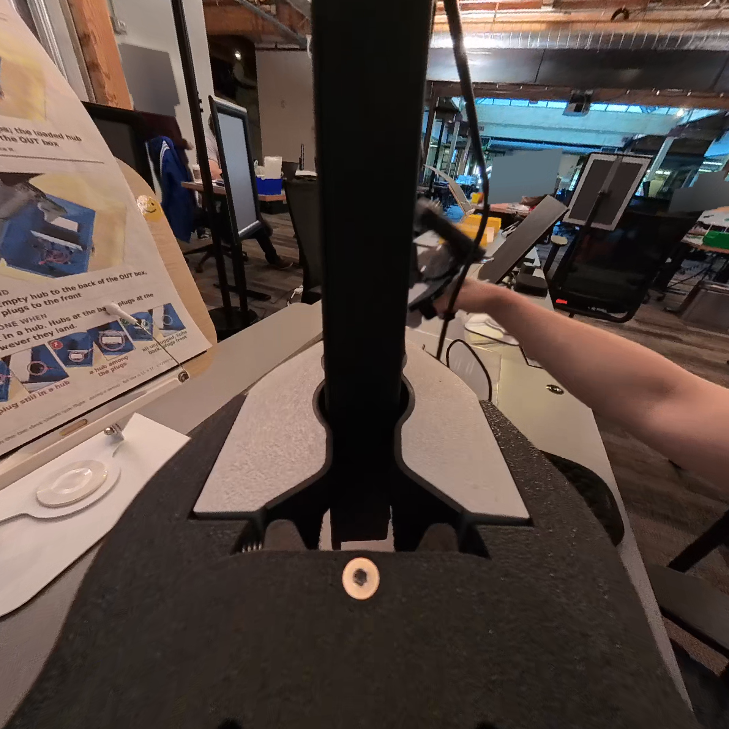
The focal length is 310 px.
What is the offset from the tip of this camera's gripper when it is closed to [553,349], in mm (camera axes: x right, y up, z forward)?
(259, 12, 274)

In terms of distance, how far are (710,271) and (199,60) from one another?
7321 mm

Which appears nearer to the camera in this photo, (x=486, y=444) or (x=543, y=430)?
(x=486, y=444)

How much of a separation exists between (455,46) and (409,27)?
1.013ft

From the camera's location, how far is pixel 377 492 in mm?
100

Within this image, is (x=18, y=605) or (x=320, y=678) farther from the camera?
(x=18, y=605)

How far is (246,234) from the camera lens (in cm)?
90.7

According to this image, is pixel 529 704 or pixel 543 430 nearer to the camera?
pixel 529 704

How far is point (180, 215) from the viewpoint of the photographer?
104.60 inches

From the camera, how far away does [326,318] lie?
7.5 centimetres

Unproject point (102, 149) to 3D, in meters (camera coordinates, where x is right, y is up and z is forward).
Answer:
(-0.248, 0.203, 0.289)

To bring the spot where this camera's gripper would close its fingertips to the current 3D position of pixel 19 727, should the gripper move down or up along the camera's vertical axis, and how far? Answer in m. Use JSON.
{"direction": "down", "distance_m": 0.054}

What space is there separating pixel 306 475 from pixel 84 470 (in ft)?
1.478

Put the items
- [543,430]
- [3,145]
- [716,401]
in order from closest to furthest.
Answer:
[3,145], [716,401], [543,430]

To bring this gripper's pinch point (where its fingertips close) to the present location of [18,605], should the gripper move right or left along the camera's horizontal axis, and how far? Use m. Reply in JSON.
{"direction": "left", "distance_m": 0.297}

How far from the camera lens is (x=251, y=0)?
415.1 cm

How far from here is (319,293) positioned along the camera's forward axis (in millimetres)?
1231

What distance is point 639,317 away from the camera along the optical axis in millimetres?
3197

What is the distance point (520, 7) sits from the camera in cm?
407.0

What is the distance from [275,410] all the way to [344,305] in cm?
3.8

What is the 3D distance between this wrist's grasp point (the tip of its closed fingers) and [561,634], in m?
0.115

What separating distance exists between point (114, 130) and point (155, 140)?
263.0cm

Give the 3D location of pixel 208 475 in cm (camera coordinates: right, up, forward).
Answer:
(-3.6, -2.5, 6.9)

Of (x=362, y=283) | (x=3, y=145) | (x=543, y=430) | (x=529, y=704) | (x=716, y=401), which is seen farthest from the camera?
(x=543, y=430)

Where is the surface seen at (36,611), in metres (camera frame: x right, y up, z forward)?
(-0.284, -0.214, 0.264)

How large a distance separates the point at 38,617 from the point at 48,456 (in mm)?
150

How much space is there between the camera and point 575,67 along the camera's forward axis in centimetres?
439.8
